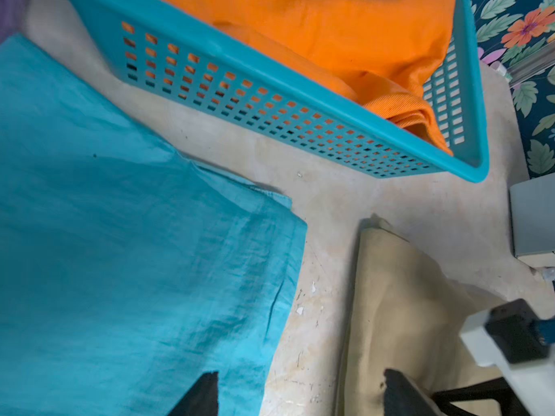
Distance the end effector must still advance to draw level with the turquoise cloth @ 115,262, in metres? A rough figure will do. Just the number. 0.07
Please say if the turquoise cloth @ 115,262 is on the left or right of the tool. left
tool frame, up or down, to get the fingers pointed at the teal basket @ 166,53 up
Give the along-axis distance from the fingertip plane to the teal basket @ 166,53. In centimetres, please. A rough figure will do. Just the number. 11
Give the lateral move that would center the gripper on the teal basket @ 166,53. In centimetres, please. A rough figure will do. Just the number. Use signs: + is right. -8
